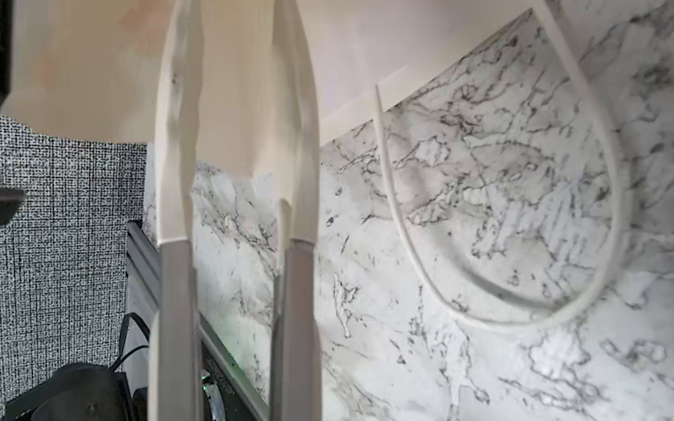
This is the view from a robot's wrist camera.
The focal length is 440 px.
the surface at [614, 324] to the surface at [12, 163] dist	56.4 cm
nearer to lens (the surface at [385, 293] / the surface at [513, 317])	the surface at [513, 317]
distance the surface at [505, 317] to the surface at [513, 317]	0.3 cm
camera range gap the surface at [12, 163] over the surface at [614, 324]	31.2 cm
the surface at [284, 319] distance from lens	8.3 cm
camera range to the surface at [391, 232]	21.3 cm
